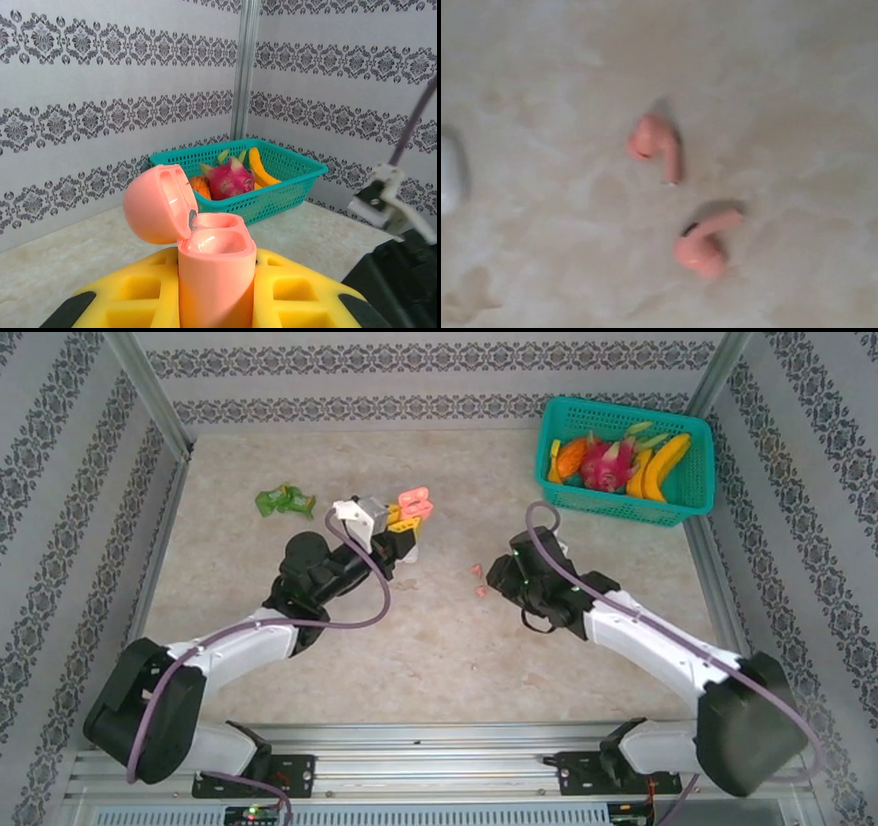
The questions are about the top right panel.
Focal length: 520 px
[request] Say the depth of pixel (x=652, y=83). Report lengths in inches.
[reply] The camera is 9.2 in from pixel (x=652, y=83).
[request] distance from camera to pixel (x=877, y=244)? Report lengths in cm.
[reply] About 18.0 cm from the camera.
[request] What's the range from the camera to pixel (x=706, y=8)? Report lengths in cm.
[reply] Depth: 22.5 cm.
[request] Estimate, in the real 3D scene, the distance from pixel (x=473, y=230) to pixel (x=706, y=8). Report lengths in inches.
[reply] roughly 6.7 in
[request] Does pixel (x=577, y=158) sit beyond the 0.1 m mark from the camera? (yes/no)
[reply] Yes
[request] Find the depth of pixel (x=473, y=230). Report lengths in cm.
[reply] Estimated at 28.4 cm.
